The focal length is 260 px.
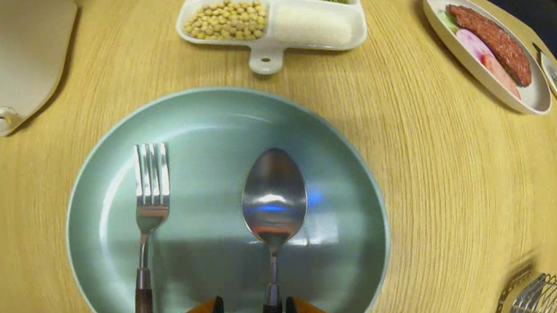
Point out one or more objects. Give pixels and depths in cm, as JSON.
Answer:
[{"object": "spoon", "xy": [273, 219], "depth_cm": 14.8}, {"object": "plate", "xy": [345, 163], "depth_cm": 15.0}]

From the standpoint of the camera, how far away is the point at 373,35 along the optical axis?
0.690 feet

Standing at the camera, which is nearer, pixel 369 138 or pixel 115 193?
pixel 115 193

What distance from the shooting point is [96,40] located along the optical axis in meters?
0.209

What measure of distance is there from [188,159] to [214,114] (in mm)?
38

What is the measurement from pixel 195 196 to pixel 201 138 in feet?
0.145

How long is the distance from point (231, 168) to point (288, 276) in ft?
0.289

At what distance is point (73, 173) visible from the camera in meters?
0.169

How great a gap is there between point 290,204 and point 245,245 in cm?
4.3

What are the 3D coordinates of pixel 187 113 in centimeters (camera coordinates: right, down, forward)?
(-5.8, -3.3, 16.0)

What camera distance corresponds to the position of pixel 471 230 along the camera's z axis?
165 millimetres

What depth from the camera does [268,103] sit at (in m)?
0.152

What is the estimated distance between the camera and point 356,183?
0.149 metres

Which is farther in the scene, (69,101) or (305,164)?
(69,101)

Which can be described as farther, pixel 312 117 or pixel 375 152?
pixel 375 152

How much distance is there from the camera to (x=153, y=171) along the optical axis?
160mm

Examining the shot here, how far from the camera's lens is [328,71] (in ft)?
0.642

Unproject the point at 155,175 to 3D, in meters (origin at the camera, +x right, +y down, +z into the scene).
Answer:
(-0.082, 0.012, 0.160)
